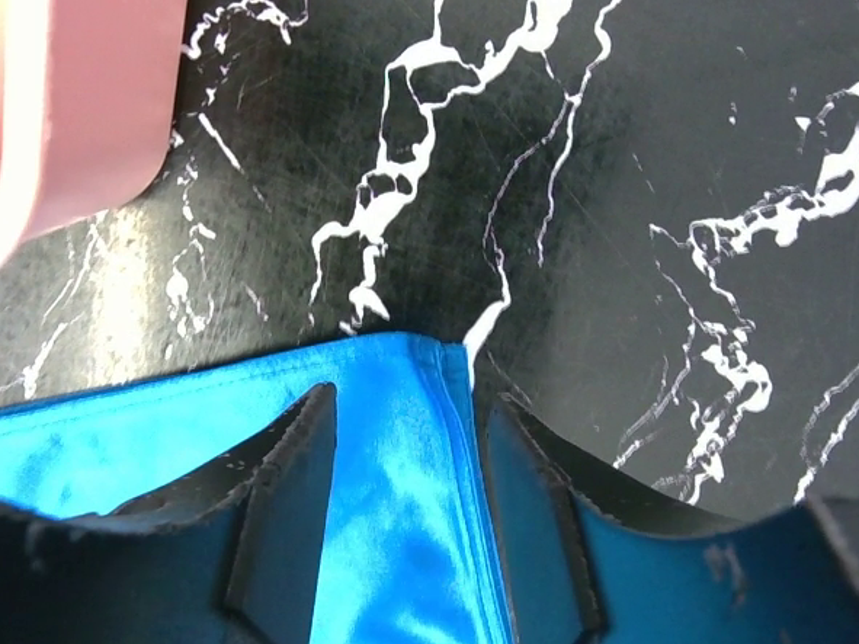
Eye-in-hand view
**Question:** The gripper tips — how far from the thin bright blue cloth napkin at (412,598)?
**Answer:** 9.6cm

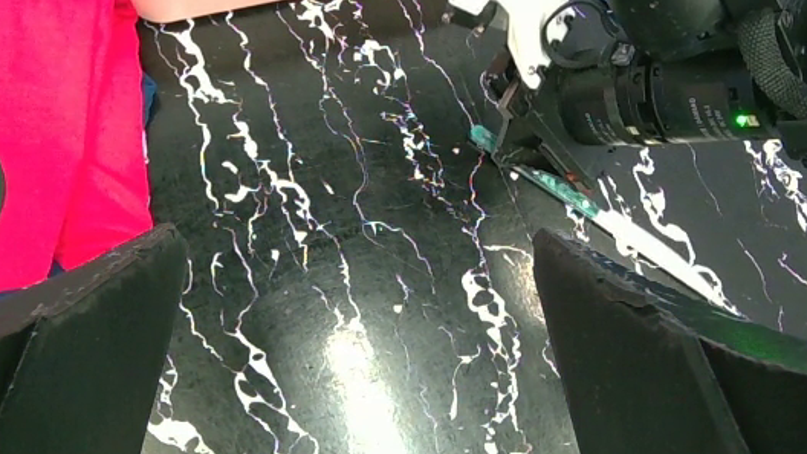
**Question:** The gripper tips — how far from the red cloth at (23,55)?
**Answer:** 31.7cm

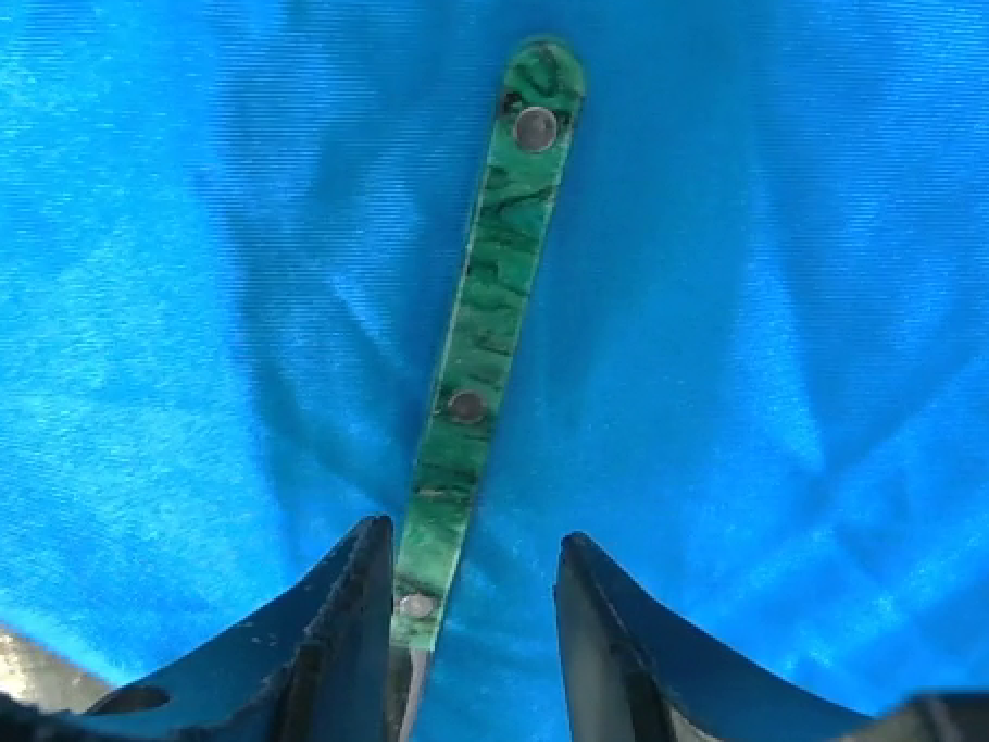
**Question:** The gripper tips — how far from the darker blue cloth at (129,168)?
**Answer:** 8.1cm

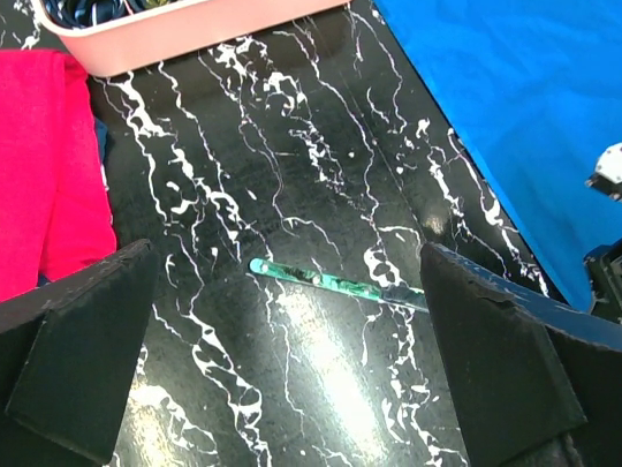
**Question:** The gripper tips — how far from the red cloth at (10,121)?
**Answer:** 30.8cm

